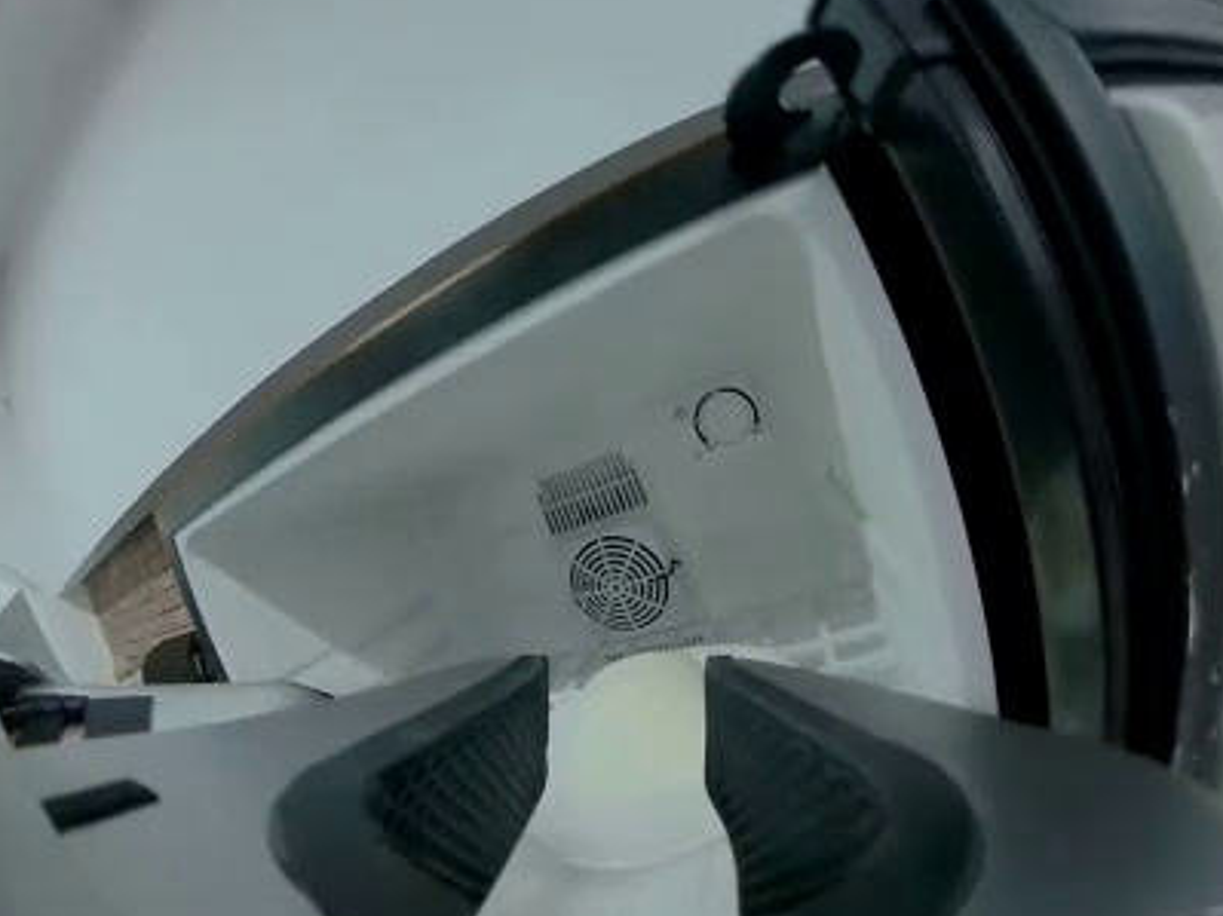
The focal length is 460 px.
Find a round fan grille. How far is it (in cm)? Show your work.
Location: (620, 580)
Opposite edges: (571, 582), (666, 582)
Size in pixels = 666 − 571 = 95 px
Actual size ≈ 7.6 cm
Distance from the camera = focal length × actual size ÷ size in pixels = 460 × 7.6 ÷ 95 = 36.8 cm
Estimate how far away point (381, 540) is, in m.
0.36
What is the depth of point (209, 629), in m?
0.22
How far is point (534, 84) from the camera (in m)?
0.41
